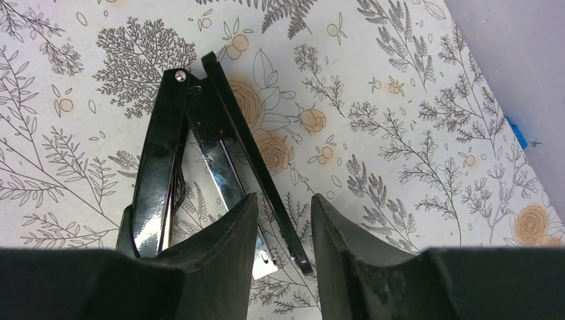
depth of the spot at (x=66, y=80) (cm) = 17.2
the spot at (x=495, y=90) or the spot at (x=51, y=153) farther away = spot at (x=495, y=90)
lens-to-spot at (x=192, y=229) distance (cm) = 19.9
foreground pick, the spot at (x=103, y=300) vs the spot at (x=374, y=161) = spot at (x=103, y=300)
